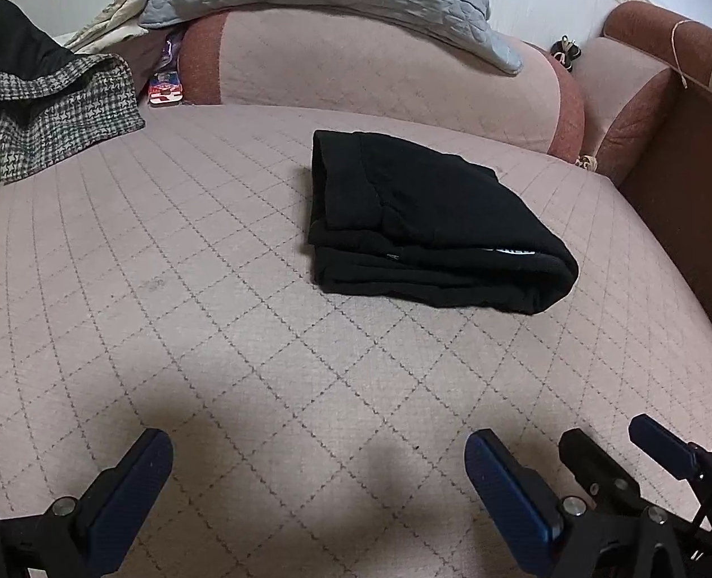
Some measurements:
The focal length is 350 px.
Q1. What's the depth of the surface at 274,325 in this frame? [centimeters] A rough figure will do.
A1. 20 centimeters

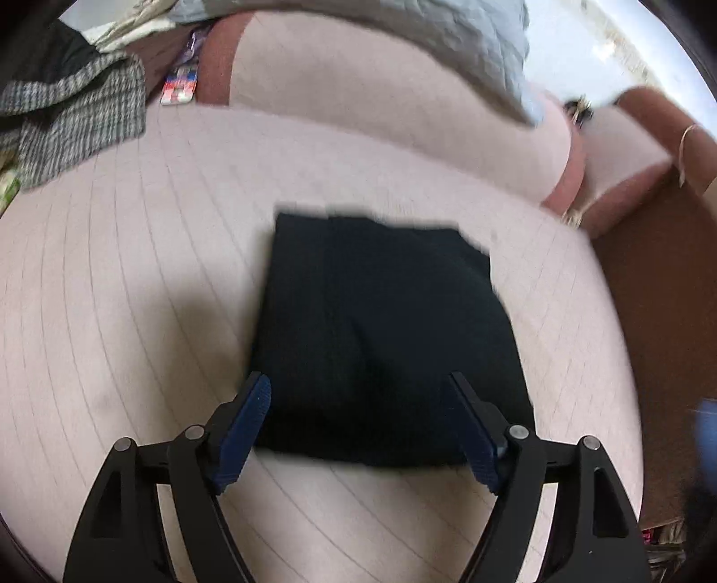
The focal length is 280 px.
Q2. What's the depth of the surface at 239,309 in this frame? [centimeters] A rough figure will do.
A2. 19 centimeters

